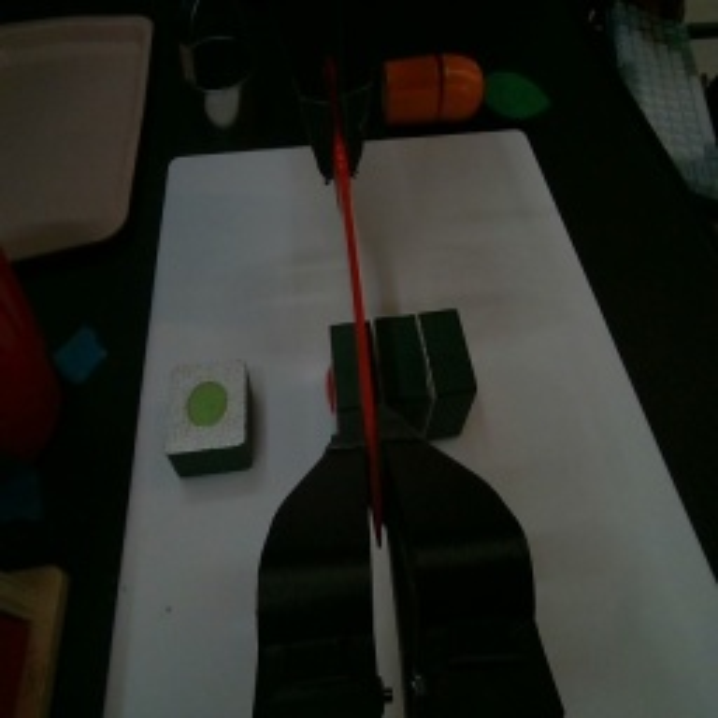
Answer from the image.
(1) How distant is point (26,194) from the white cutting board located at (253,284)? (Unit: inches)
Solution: 7.4
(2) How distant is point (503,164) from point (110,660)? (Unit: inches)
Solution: 13.7
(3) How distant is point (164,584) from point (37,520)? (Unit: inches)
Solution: 2.9
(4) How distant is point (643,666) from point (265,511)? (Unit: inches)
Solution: 7.4
